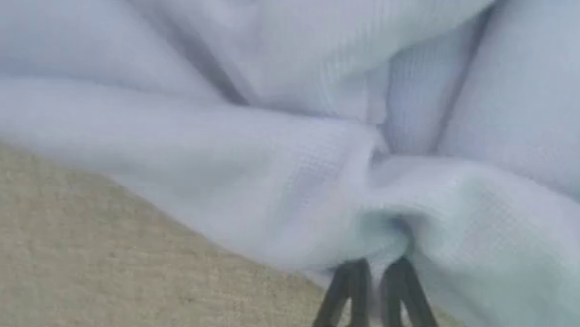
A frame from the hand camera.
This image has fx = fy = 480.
[request] Give the depth of the surface at (217, 280) relative to the camera.
[reply] 5.1 in.
[request] What depth does the camera see the surface at (242, 56) at?
[reply] Close to 4.1 in.
[request] How much distance separates the camera from the surface at (161, 277)?
[reply] Approximately 5.4 in.
[request] Need depth of the surface at (60, 175) from the camera.
[reply] The camera is 5.7 in from the surface at (60, 175).
